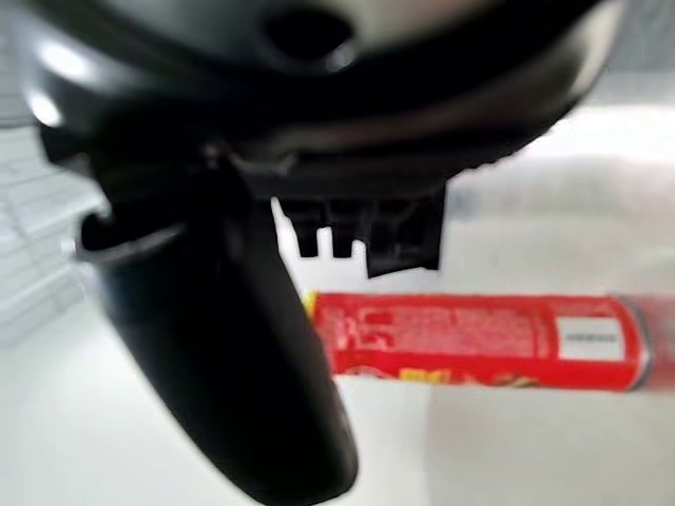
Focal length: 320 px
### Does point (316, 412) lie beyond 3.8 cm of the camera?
yes

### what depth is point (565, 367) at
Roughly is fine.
roughly 17 cm

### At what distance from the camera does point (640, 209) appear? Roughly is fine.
roughly 16 cm

